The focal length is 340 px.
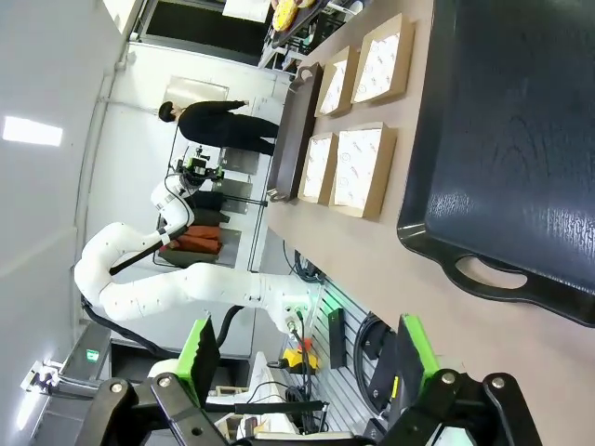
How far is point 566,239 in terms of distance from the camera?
8.17 inches

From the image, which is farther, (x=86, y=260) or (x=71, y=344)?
(x=71, y=344)

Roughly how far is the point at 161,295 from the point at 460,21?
0.949m

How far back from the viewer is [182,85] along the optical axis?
398.6 centimetres

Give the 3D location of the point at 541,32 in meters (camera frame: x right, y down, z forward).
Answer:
(0.237, -0.193, 0.226)

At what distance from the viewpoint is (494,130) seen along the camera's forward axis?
0.293 metres

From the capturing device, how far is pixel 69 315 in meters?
3.338

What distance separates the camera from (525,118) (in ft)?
0.833

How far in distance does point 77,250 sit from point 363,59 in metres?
4.128

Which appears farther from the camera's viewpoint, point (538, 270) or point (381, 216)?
point (381, 216)

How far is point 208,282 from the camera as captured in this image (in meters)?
0.933

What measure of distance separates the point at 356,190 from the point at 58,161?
10.877 ft

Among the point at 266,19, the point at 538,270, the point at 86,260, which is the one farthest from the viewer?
the point at 266,19

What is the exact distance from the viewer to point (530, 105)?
24.9 cm

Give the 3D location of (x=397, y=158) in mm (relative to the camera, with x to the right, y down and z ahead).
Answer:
(143, -105, 469)

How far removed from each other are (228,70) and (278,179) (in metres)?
3.797

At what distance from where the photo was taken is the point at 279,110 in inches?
172.95

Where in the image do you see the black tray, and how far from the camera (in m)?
(521, 139), 0.259 m
